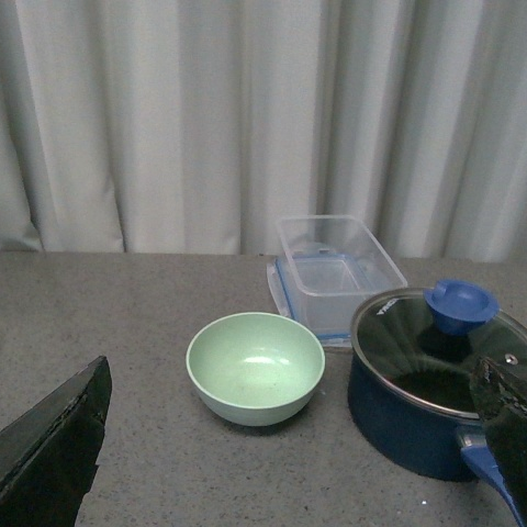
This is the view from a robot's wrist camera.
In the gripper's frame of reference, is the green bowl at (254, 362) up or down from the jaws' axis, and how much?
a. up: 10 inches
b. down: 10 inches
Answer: b
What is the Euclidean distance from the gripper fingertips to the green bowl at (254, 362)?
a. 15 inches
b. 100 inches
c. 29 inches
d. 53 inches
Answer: a
